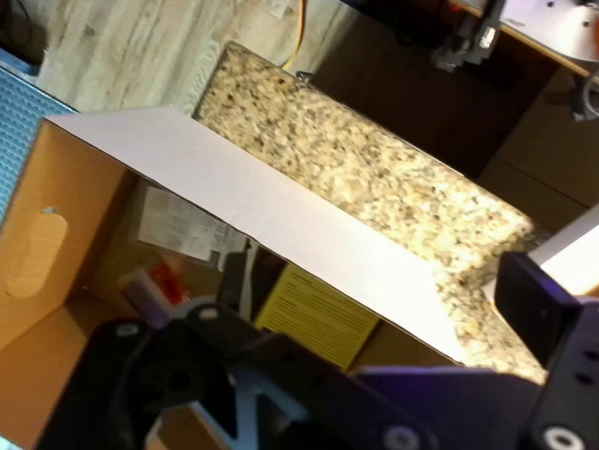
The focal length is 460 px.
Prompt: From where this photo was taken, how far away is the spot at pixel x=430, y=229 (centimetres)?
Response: around 59.8 cm

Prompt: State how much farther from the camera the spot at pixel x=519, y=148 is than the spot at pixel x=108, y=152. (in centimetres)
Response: around 84.3 cm

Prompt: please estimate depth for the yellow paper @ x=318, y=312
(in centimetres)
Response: around 60.0 cm

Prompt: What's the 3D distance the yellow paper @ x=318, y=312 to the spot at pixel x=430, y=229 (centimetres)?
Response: around 18.1 cm

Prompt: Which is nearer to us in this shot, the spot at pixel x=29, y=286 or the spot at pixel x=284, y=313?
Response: the spot at pixel x=29, y=286

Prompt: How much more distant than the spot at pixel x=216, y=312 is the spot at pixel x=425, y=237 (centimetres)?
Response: around 48.7 cm

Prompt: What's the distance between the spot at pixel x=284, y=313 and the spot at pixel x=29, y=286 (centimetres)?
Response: around 30.0 cm

